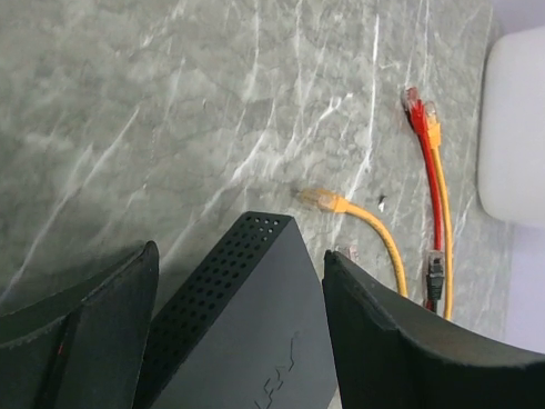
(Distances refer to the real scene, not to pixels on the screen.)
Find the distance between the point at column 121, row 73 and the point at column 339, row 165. 14.9 centimetres
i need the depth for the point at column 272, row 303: 17.2 centimetres
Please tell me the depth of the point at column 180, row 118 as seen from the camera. 16.0 centimetres
